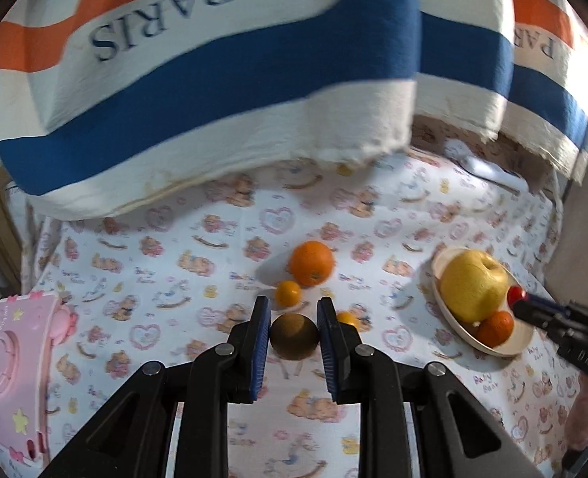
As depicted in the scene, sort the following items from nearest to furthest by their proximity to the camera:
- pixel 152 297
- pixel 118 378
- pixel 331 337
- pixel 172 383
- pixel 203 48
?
pixel 172 383 → pixel 331 337 → pixel 203 48 → pixel 118 378 → pixel 152 297

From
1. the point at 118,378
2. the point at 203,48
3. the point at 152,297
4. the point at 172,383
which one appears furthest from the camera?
the point at 152,297

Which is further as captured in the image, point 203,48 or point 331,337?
point 203,48

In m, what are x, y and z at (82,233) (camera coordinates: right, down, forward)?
(-0.270, -0.008, 0.223)

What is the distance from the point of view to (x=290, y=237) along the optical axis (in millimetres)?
276

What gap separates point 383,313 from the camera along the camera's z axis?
253 millimetres

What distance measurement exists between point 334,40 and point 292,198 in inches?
6.45

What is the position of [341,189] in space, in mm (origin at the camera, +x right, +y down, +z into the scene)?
(50, -52, 249)

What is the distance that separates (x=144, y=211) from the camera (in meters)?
0.23

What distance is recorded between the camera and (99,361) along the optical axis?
0.535 feet

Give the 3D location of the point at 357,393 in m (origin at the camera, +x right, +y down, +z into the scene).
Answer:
(0.021, 0.050, 0.065)

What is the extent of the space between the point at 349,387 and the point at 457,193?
29.0 centimetres

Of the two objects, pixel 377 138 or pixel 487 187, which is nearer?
pixel 377 138

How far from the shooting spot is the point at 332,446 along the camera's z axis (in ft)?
0.46

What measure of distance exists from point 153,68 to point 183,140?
69 mm

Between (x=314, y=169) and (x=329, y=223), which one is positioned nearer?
(x=314, y=169)

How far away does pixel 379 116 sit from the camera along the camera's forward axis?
123 mm

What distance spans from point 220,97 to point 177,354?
0.734 feet

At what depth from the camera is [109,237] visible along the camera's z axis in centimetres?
23.7

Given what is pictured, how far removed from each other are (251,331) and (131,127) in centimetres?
18.1

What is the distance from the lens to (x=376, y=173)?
9.48 inches

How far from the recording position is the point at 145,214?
23.5 cm

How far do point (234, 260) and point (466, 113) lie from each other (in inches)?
11.72
